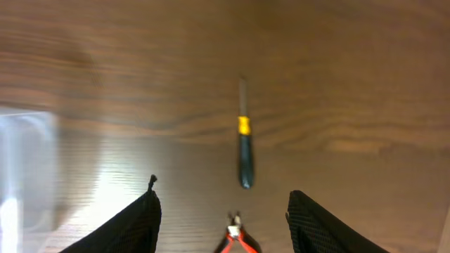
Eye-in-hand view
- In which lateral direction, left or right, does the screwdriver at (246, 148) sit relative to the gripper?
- Right.
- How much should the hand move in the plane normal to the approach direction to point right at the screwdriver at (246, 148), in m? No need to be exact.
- Right by 0.03 meters, down by 0.09 meters.
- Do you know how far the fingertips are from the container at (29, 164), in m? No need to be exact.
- 0.29 meters.
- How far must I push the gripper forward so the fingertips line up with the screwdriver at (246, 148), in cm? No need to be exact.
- 20 centimeters.
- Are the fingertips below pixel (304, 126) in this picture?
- Yes.
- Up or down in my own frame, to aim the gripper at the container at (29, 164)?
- Down.
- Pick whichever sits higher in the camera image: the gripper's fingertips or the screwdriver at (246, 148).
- The screwdriver at (246, 148).
